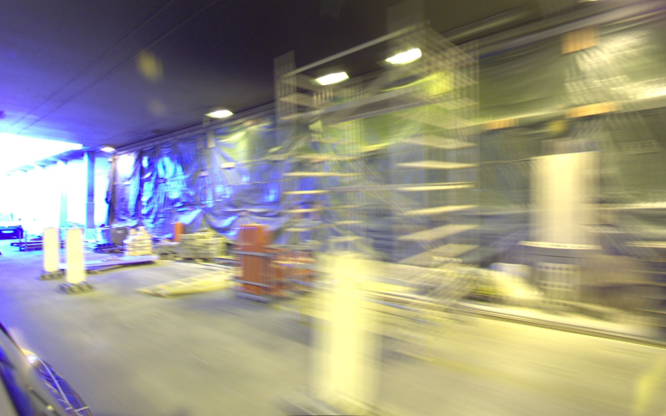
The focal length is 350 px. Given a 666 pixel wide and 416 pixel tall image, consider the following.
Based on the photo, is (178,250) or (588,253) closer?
(588,253)

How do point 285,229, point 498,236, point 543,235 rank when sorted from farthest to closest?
point 285,229
point 498,236
point 543,235

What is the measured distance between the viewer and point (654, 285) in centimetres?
459

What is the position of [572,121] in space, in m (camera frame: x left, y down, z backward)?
(-3.78, -1.27, -5.34)

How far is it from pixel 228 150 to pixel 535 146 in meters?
8.57

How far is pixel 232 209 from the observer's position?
35.7 ft

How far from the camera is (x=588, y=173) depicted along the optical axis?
5146 mm

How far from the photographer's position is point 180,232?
12368 millimetres

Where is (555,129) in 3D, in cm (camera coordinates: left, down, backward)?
(-359, -118, -545)

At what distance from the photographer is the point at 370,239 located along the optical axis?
755cm

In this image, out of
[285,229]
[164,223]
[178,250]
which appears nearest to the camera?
[285,229]

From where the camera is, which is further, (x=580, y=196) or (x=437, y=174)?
(x=437, y=174)

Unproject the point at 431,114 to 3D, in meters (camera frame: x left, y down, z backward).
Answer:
(-1.08, -0.93, -3.59)

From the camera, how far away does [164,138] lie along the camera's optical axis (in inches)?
528

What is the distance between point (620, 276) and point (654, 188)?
130cm

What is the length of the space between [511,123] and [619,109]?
4.59 feet

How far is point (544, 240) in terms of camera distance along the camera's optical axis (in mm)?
5403

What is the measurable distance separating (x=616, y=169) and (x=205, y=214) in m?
10.8

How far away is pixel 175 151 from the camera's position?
13.1m

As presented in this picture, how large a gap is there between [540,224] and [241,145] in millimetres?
8200

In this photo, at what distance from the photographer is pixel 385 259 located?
732 cm

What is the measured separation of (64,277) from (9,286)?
1023mm

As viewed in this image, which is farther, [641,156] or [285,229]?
[285,229]
